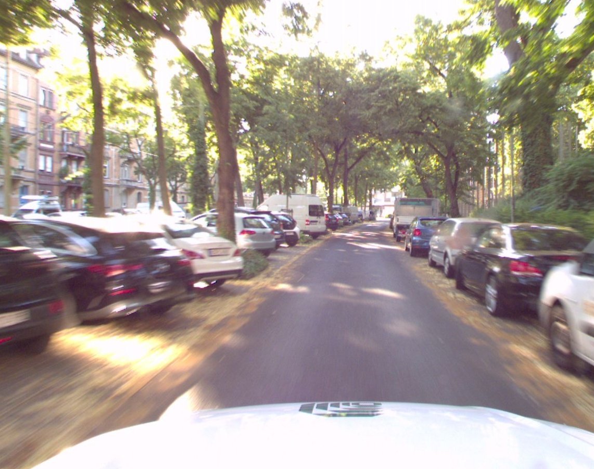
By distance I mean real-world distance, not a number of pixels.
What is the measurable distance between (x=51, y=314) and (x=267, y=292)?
5.34 metres

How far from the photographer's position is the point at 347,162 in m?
54.3

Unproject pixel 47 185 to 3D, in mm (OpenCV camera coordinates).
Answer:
(-25808, -5244, 54719)

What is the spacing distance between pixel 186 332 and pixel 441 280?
6655mm

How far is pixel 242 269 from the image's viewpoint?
10.2 metres

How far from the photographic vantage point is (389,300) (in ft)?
29.3

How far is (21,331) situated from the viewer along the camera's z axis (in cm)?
488

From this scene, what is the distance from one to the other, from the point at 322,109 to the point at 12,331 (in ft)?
100

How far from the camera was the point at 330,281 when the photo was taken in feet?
37.4

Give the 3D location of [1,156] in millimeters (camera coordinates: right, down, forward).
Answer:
(-16060, -4277, 28926)

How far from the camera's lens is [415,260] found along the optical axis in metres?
17.0

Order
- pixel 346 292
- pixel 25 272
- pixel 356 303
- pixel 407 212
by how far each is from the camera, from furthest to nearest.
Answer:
pixel 407 212 → pixel 346 292 → pixel 356 303 → pixel 25 272

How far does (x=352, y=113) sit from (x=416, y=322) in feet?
85.4

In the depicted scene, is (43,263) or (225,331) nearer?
(43,263)

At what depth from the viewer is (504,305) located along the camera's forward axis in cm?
742

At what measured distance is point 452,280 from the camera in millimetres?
11566

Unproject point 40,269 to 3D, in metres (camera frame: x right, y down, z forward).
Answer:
(-2.45, 0.32, 5.12)

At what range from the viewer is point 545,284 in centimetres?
537

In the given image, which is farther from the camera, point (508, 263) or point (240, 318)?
point (240, 318)

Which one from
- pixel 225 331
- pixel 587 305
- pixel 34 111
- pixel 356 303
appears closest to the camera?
pixel 587 305

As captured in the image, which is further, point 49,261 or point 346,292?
point 346,292

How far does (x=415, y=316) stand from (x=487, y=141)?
25.9m

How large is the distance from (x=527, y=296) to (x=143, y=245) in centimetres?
531
